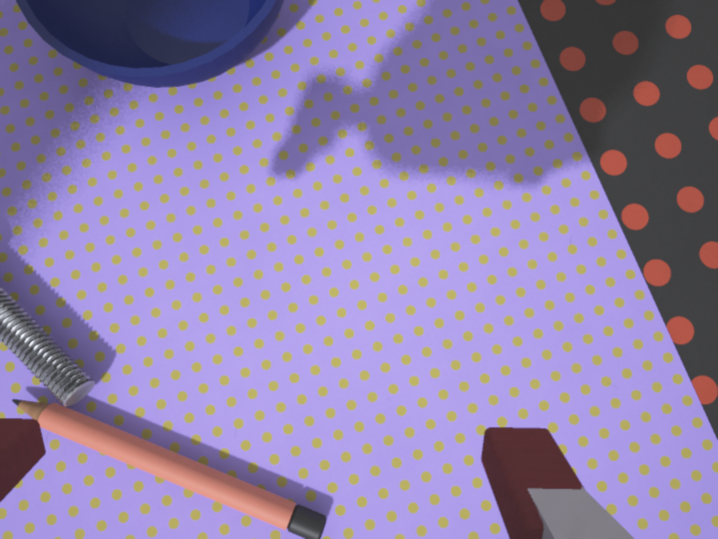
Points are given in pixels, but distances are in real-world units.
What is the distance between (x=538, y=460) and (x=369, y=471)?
0.106 meters

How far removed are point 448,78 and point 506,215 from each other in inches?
2.34

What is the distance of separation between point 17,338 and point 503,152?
188 millimetres

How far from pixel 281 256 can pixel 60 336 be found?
88 mm

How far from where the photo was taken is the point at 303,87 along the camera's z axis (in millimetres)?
183

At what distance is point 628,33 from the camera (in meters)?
0.186

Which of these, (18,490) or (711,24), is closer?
(18,490)

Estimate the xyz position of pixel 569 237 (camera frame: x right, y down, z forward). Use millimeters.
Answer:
(80, -12, 174)

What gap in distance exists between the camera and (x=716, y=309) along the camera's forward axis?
0.172 m

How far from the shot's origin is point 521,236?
0.175 m

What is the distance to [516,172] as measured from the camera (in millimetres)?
178

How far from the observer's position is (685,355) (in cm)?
17.0

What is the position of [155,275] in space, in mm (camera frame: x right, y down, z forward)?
(-78, 2, 175)

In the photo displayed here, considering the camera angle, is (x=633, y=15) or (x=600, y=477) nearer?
(x=600, y=477)

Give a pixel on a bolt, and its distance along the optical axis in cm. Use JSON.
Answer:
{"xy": [41, 353], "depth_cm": 15.9}

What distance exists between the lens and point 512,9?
0.186 meters

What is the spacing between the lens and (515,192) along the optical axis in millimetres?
177

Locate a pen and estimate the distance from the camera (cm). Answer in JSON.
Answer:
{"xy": [177, 468], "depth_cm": 15.8}
